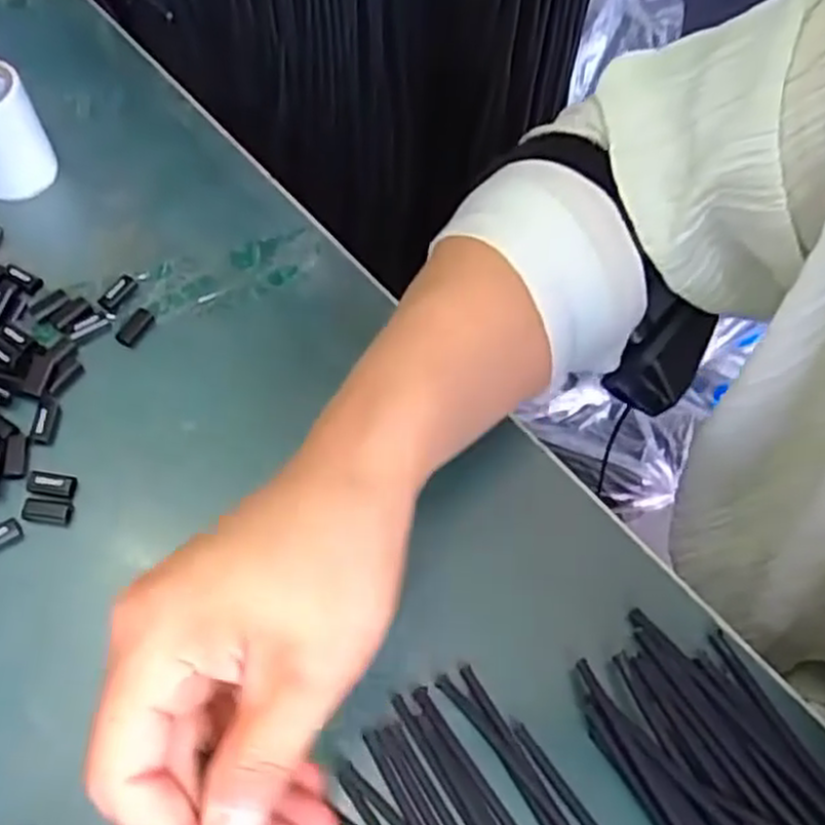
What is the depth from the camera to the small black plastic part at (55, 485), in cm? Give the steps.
Opposite edges: (26, 481), (77, 488)
Real span parallel to the image plane ≈ 2.2 cm
Span in pixels = √((77 − 26)² + (488 − 481)²) = 51 px
Focal length ≈ 760 px
Depth = focal length × real span / span in pixels = 760 × 2.2 / 51 = 32.8 cm
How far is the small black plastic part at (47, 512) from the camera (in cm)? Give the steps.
Opposite edges: (21, 509), (73, 513)
Real span parallel to the image plane ≈ 2.2 cm
Span in pixels = √((73 − 21)² + (513 − 509)²) = 52 px
Depth = focal length × real span / span in pixels = 760 × 2.2 / 52 = 32.2 cm
